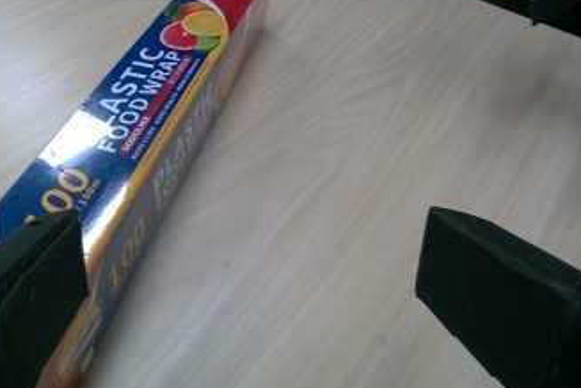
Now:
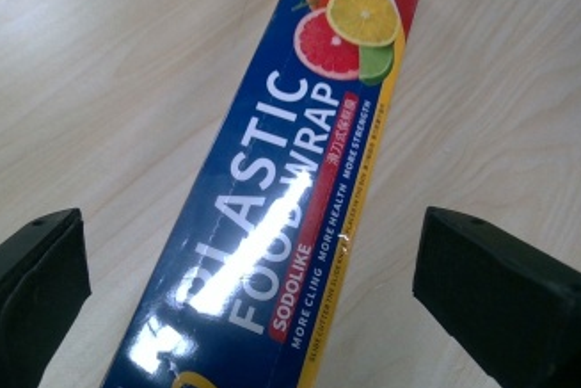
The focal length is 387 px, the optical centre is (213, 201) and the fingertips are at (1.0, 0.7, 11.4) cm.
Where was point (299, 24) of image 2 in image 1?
[165, 28]
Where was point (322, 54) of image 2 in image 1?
[175, 39]
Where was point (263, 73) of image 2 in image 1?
[139, 49]
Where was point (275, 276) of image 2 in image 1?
[127, 129]
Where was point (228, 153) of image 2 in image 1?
[111, 82]
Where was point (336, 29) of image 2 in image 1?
[186, 29]
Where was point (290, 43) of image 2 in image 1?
[157, 36]
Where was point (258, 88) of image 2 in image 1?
[134, 55]
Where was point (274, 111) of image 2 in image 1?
[142, 64]
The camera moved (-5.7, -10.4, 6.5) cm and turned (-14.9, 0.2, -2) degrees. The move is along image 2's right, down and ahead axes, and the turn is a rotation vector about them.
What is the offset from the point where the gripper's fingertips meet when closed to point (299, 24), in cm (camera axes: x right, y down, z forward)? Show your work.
In image 1: (165, 28)
Lens distortion: small
With the camera's turn undone = (165, 28) rotated by (14.9, -0.2, 2) degrees = (164, -114)
Disparity in y = -114 - 24 = -138 px
Pixels from centre = -114 - 201 = -315 px
Depth = (focal length × move down - pixels from centre × move ahead) / disparity = (387 × (-10.4) - (-315) × 6.5) / (-138) = (-4024.8 - (-2047.5)) / (-138) = -1977.3 / (-138) = 14.3 cm
Right of the camera = (x - centre x) × depth / focal length = (299 - 213) × 14.3 / 387 = 3.2 cm
Down from the camera = (y - centre y) × depth / focal length = (24 - 201) × 14.3 / 387 = -6.5 cm
From the fingertips = (right, down, depth) - fingertips = (3.2, -6.5, 14.3) - (1.0, 0.7, 11.4) = (2.2, -7.2, 2.9) cm
Is that point where the fingertips would close? no
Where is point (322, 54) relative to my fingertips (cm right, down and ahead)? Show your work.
In image 1: (175, 39)
Lens distortion: small
With the camera's turn undone = (175, 39) rotated by (14.9, -0.2, 2) degrees = (176, -99)
Disparity in y = -99 - 54 = -153 px
Pixels from centre = -99 - 201 = -300 px
Depth = (focal length × move down - pixels from centre × move ahead) / disparity = (387 × (-10.4) - (-300) × 6.5) / (-153) = (-4024.8 - (-1950)) / (-153) = -2074.8 / (-153) = 13.6 cm
Right of the camera = (x - centre x) × depth / focal length = (322 - 213) × 13.6 / 387 = 3.8 cm
Down from the camera = (y - centre y) × depth / focal length = (54 - 201) × 13.6 / 387 = -5.2 cm
From the fingertips = (right, down, depth) - fingertips = (3.8, -5.2, 13.6) - (1.0, 0.7, 11.4) = (2.8, -5.9, 2.2) cm
Is that point where the fingertips would close? no
